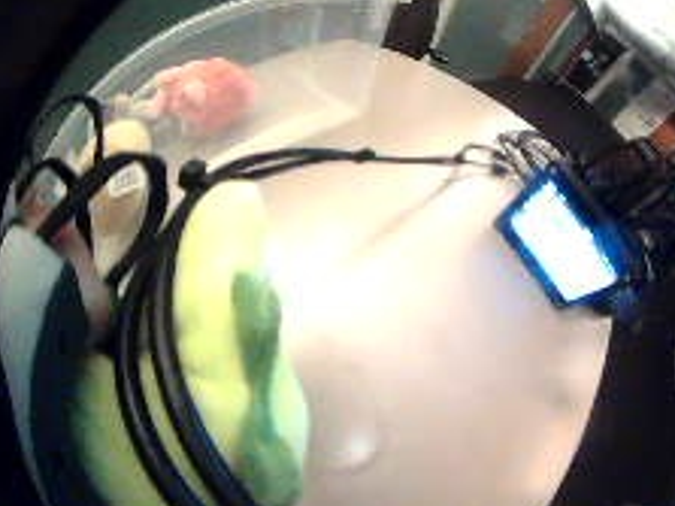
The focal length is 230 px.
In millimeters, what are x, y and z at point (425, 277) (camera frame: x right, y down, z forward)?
(78, 20, 196)

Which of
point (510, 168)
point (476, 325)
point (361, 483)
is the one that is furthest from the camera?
point (510, 168)

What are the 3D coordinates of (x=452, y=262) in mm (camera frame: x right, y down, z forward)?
(109, 6, 202)

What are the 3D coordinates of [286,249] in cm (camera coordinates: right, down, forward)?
(-4.6, -0.3, 20.6)

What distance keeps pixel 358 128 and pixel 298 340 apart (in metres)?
0.27

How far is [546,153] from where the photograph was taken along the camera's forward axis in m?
0.30

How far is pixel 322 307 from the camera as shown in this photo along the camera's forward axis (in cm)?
18.3

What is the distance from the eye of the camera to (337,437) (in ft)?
0.45

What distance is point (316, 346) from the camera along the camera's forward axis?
0.17 m

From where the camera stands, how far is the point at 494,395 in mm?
145

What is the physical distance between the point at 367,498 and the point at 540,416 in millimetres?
182

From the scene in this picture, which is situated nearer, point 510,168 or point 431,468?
point 431,468

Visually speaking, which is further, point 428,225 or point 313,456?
point 428,225

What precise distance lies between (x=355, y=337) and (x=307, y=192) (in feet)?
0.49

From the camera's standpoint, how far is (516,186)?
0.25 m

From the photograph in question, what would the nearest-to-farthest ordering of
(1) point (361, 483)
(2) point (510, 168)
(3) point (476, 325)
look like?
(1) point (361, 483), (3) point (476, 325), (2) point (510, 168)

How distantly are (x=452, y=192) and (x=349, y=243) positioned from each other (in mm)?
138

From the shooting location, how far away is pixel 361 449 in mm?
131

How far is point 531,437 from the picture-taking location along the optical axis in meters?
0.12

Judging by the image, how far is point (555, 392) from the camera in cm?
13.8

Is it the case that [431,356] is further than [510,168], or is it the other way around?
[510,168]

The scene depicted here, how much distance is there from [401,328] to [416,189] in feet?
0.50

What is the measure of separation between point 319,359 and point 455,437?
133 millimetres
